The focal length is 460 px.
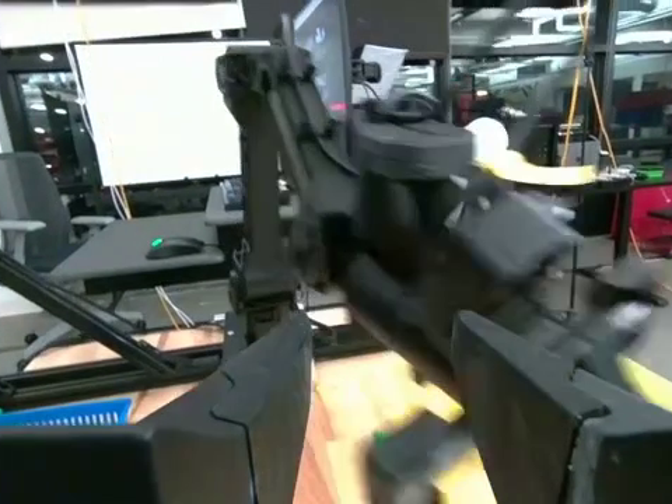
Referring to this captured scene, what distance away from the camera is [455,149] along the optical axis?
0.21 meters

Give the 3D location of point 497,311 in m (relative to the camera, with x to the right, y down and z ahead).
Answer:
(0.069, 0.025, 0.192)

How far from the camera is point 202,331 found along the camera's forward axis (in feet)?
2.56

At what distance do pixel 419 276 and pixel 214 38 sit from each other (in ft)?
10.95

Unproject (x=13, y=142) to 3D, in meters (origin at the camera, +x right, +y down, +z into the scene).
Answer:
(-2.157, -0.735, 3.066)

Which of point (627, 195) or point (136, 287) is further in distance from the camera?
point (627, 195)

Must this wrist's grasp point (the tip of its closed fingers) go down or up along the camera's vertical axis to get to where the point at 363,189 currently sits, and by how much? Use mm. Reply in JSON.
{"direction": "up", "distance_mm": 52}

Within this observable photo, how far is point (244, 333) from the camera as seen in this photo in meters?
0.70

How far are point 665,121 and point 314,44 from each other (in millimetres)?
4191

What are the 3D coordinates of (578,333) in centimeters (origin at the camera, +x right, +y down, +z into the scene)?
(10.8, 3.6, 19.9)

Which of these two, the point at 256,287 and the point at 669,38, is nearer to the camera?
the point at 256,287

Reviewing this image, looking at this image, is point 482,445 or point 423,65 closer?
point 482,445

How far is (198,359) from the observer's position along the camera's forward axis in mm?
644

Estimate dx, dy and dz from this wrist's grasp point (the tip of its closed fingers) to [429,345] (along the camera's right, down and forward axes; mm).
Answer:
(32, 26, 110)

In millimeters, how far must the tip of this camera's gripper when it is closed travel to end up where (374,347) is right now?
575

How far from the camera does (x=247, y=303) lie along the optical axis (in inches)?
23.65

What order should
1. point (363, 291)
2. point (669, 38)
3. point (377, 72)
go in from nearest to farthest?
point (363, 291) < point (377, 72) < point (669, 38)

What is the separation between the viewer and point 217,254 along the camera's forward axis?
102.9 cm

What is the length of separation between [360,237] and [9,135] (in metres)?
3.63

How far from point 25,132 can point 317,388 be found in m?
3.43

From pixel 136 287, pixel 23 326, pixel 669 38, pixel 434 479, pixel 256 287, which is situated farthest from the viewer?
pixel 669 38

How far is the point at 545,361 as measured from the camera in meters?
0.08

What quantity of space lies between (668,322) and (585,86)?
6.917 ft

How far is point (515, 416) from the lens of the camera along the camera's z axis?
7.5 cm

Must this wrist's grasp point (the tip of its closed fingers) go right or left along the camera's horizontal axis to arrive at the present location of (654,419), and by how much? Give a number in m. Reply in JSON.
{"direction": "right", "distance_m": 0.029}

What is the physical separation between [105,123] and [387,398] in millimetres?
2843

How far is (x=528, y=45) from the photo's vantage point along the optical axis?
3.63 meters
